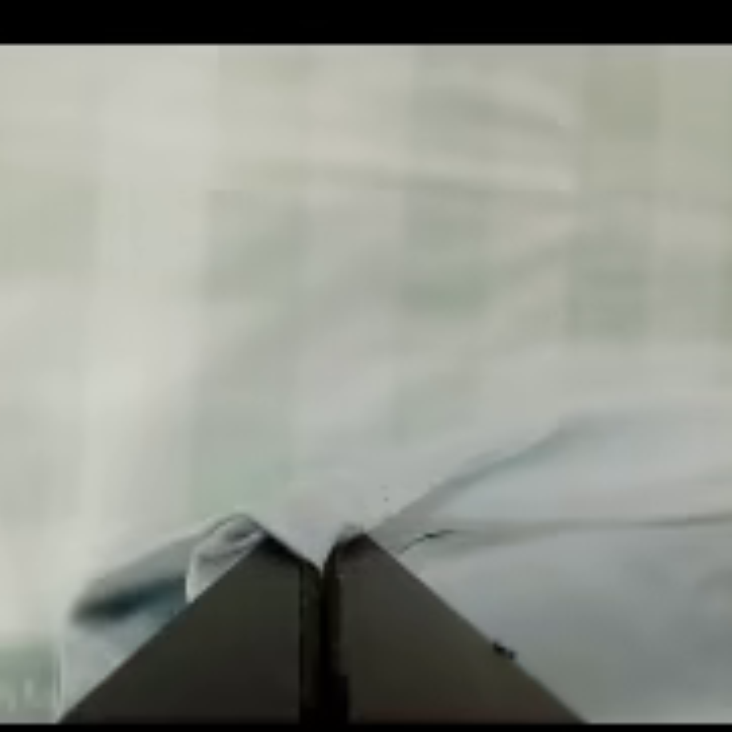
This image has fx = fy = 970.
Prompt: How far into the scene is the point at (90,438), counting from the camera? Reply in plain English.
Response: From where the picture was taken, the point at (90,438) is about 0.339 metres away.

Prompt: Where along the depth axis is the point at (171,382), counting from the camera? Reply in plain English.
Response: The estimated depth of the point at (171,382) from the camera is 0.350 metres.

Prompt: I'm trying to figure out if the point at (568,196) or the point at (184,236) is closer to the camera. Which? Reply in plain English.
Response: Of the point at (568,196) and the point at (184,236), nearest the camera position is the point at (184,236).

Prompt: What's the z-distance of the point at (459,305) from the camera? Reply in plain English.
Response: The distance from the camera to the point at (459,305) comes out to 0.391 metres.

